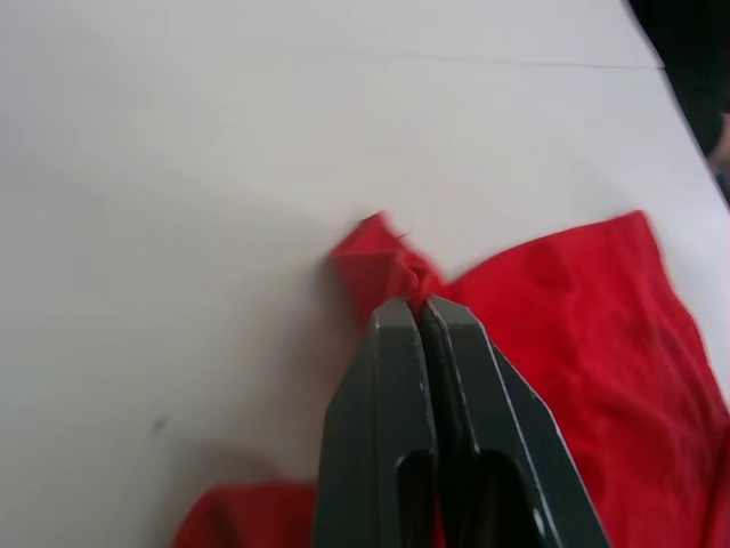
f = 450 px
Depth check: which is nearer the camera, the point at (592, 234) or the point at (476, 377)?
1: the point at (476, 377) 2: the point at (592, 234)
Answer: 1
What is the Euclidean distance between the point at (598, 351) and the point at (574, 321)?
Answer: 0.7 in
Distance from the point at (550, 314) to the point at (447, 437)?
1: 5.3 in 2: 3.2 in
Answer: 1
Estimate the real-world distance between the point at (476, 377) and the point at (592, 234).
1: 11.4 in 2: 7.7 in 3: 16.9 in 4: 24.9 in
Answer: 2
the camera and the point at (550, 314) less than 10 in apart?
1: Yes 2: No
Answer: 1
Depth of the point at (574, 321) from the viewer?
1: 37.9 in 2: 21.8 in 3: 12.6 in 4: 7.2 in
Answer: 4
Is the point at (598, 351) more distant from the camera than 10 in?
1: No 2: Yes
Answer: 1
